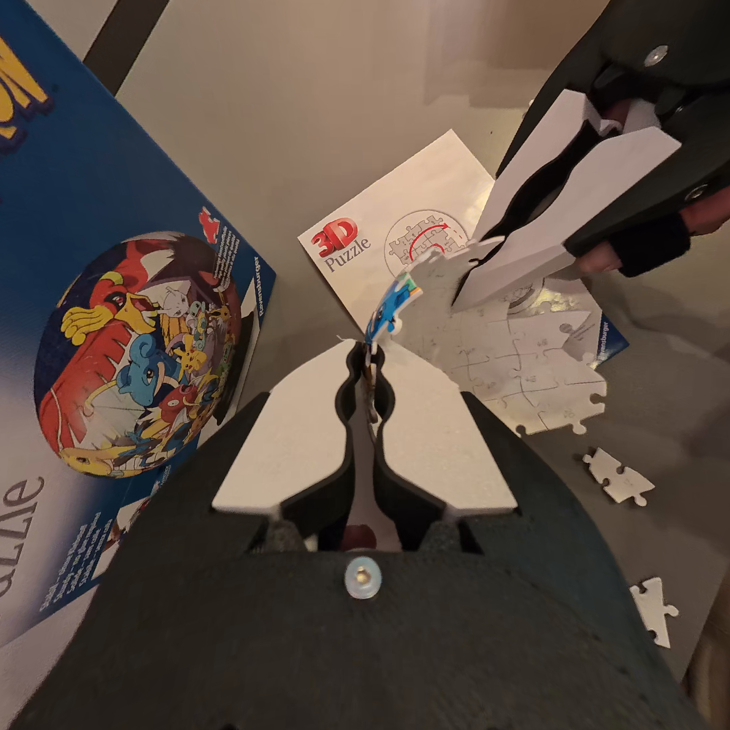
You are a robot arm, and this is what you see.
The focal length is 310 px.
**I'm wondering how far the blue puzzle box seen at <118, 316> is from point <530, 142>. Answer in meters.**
0.194 m

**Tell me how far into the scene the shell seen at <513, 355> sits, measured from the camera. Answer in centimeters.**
17.7 cm

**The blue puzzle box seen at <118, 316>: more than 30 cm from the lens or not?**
no

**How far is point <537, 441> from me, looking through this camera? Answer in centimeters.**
21.5 cm

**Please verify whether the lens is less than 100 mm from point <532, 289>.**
no

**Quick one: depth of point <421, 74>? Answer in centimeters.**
24.9 cm

